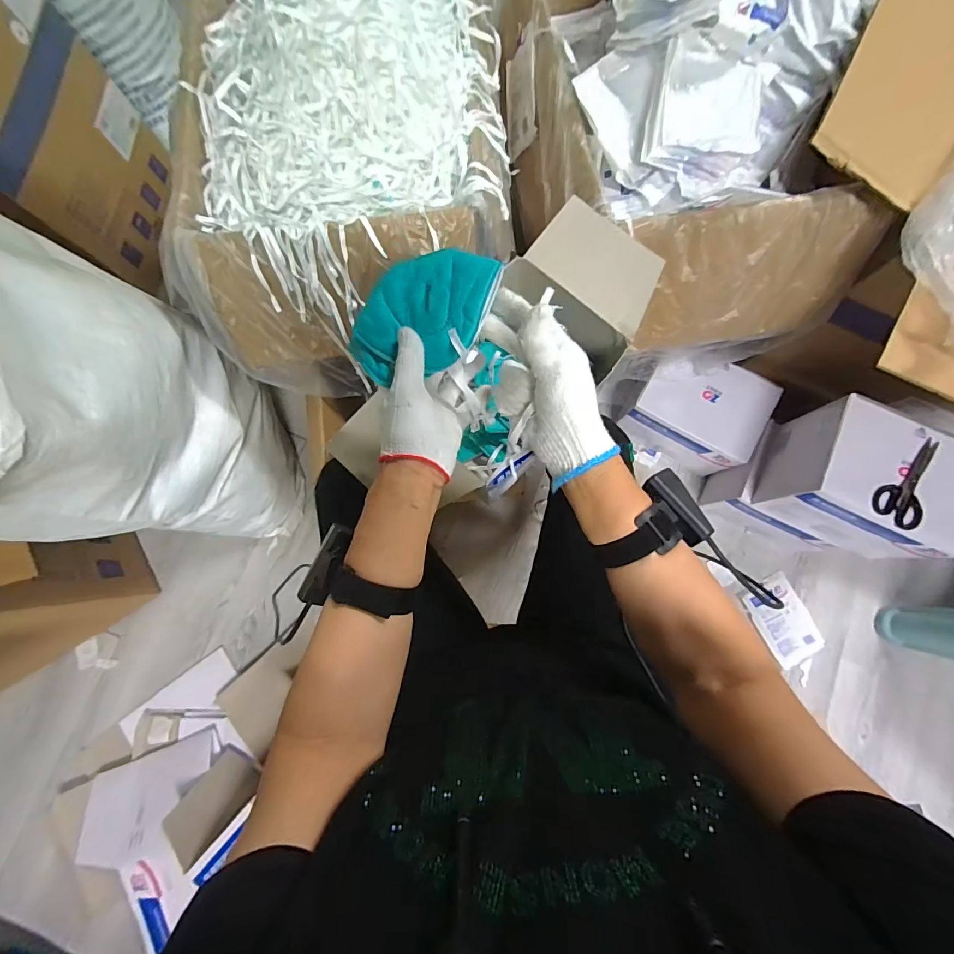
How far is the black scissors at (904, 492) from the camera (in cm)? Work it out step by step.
Edge pixels: (929, 437), (908, 531)
Actual span parallel to the image plane ≈ 16.2 cm
Apparent span = √((929 − 908)² + (531 − 437)²) = 96 px
Focal length ≈ 420 px
Distance from the camera = focal length × actual span / apparent span = 420 × 16.2 / 96 = 70.9 cm
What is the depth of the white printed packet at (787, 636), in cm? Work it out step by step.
Edge pixels: (743, 592), (803, 687)
Actual span parallel to the image plane ≈ 27.1 cm
Apparent span = √((803 − 743)² + (687 − 592)²) = 112 px
Distance from the camera = focal length × actual span / apparent span = 420 × 27.1 / 112 = 101.6 cm
